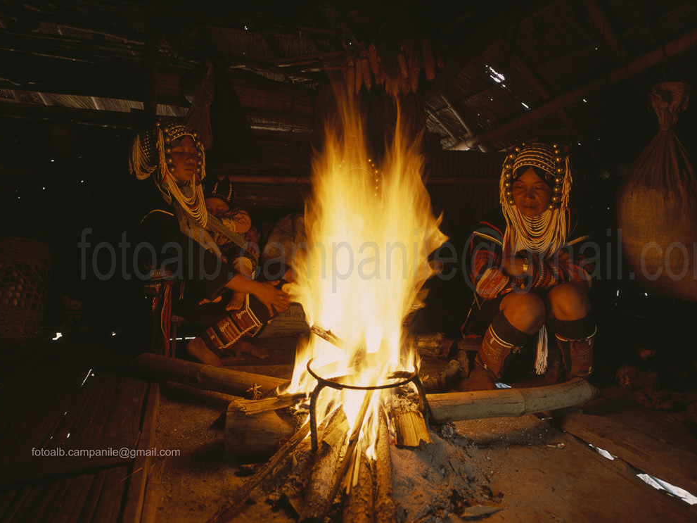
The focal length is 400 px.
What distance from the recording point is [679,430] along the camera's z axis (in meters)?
2.59

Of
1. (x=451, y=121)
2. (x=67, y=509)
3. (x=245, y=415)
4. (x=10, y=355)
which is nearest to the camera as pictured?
(x=67, y=509)

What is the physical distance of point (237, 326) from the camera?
3.70 metres

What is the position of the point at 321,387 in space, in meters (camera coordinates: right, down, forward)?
(-0.15, 0.68, 2.16)

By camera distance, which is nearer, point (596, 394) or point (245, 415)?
point (245, 415)

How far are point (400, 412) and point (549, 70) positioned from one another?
13.3 feet

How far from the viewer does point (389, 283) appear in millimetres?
3309

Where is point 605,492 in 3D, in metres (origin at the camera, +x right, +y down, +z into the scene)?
(1.36, 1.22, 2.08)

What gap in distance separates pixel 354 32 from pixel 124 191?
2853 millimetres

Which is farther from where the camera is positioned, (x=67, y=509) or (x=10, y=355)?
(x=10, y=355)

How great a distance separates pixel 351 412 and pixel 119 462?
128cm

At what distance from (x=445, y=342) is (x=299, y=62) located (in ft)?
11.9

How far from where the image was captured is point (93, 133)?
4723mm

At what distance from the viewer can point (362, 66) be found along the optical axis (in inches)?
156

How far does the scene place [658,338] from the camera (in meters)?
4.00

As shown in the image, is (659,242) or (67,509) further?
(659,242)

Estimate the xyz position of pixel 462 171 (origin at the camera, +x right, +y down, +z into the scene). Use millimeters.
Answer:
(1627, -1283, 5640)

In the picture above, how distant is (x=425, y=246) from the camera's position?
14.0 ft

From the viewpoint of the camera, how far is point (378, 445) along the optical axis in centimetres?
217

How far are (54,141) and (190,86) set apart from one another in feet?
5.25

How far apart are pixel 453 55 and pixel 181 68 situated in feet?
10.1

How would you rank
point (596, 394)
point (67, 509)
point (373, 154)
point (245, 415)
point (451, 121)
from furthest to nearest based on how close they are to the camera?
point (451, 121), point (373, 154), point (596, 394), point (245, 415), point (67, 509)

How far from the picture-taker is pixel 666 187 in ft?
9.99
